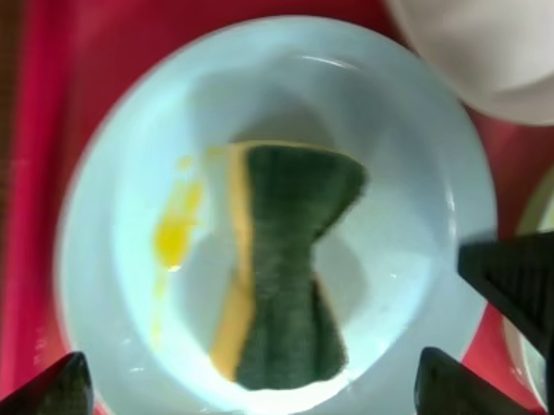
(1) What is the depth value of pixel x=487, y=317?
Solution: Maybe 25.5 centimeters.
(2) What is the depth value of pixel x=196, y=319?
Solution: Maybe 19.8 centimeters.
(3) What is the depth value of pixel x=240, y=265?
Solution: Maybe 19.4 centimeters.
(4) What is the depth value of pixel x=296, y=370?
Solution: Maybe 18.0 centimeters.
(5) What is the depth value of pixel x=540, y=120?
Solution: Maybe 24.0 centimeters.
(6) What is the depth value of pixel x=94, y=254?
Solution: Maybe 17.3 centimeters.
